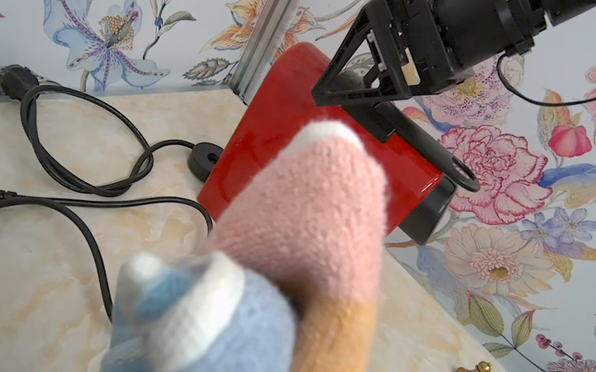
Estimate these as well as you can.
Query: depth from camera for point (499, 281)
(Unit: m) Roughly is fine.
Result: Its depth is about 0.59 meters.
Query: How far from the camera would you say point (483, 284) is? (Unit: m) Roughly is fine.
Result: I'd estimate 0.60 meters.
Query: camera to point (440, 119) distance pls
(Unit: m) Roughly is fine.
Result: About 0.58 meters from the camera.
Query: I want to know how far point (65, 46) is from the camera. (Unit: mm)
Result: Depth: 422 millimeters.
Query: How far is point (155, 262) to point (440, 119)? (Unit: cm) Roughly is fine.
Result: About 58 centimeters apart.
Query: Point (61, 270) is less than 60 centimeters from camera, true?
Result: Yes.
